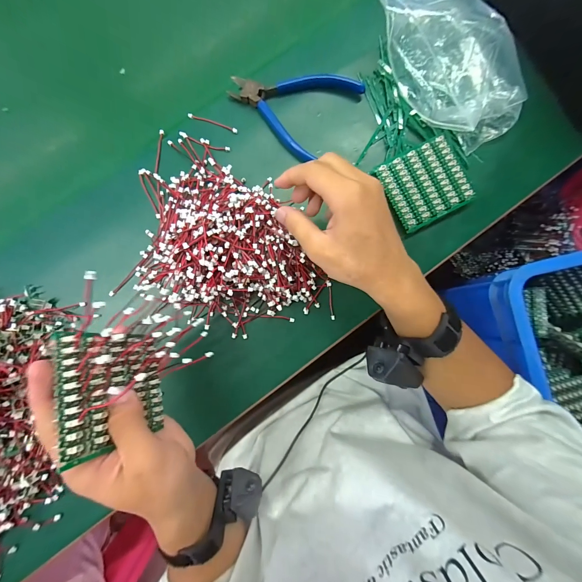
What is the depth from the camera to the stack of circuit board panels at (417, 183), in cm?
30.7
